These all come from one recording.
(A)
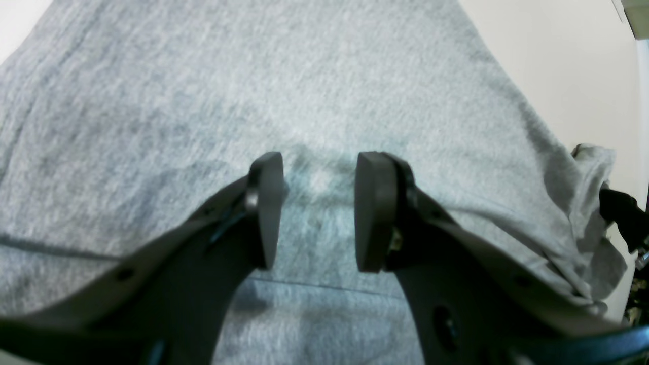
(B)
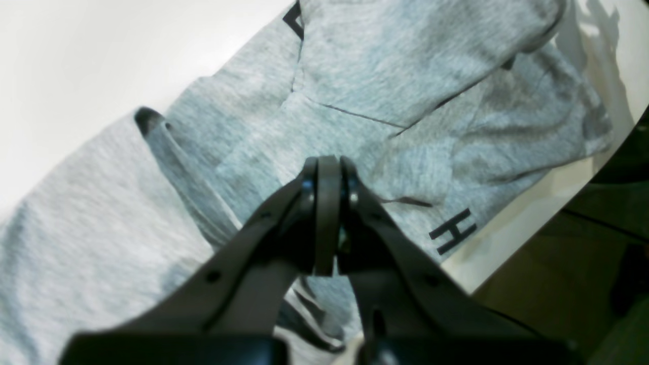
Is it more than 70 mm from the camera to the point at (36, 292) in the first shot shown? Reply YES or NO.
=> YES
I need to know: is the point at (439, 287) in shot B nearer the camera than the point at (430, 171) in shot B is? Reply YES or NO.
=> YES
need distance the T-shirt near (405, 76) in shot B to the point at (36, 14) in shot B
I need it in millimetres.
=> 198 mm
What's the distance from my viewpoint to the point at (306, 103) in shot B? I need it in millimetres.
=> 164 mm
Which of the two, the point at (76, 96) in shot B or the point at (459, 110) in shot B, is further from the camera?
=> the point at (459, 110) in shot B
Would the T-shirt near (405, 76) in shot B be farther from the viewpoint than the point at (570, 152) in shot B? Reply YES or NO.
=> NO
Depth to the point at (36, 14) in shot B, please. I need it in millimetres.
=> 132 mm
